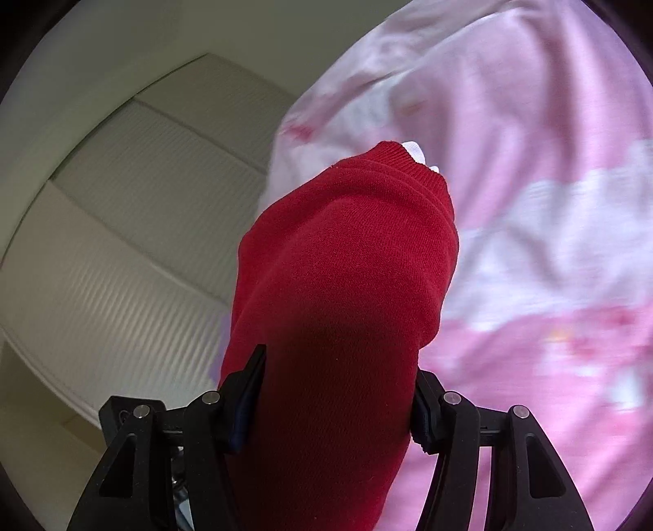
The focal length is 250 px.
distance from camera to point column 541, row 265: 16.8 centimeters.
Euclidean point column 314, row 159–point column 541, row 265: 50.2 centimeters.
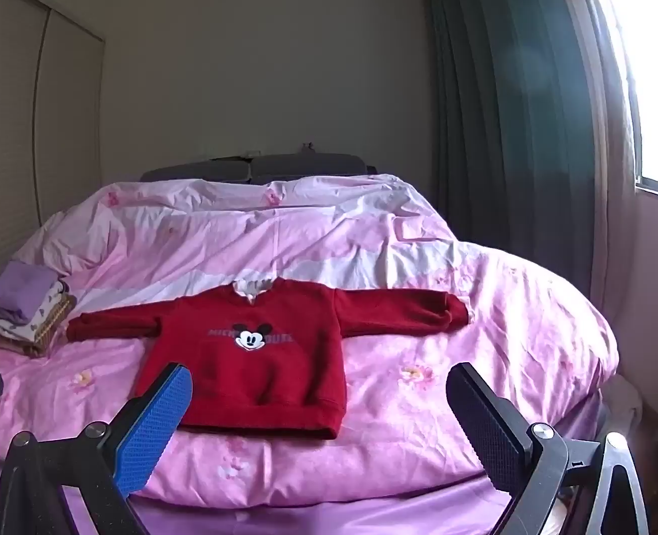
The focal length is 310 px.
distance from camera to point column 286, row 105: 238.0 centimeters.
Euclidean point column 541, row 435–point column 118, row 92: 310.5 centimeters.
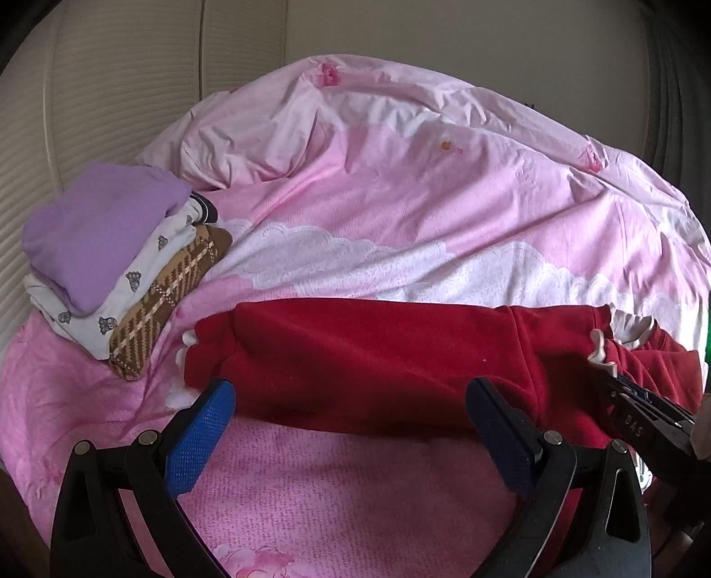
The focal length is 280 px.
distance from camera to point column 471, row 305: 27.7 centimeters.
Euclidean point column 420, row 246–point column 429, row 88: 36.3 centimeters.
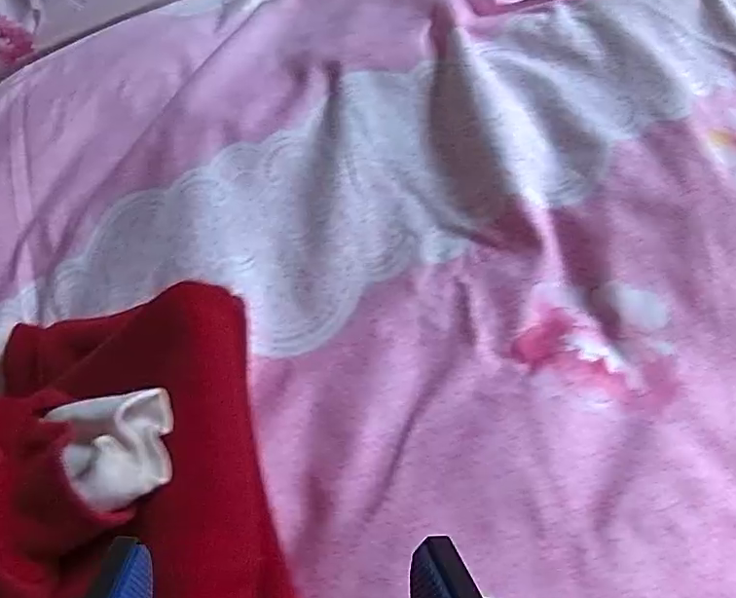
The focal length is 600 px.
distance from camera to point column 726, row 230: 23.4 centimeters.
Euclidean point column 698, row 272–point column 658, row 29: 16.5 centimeters.
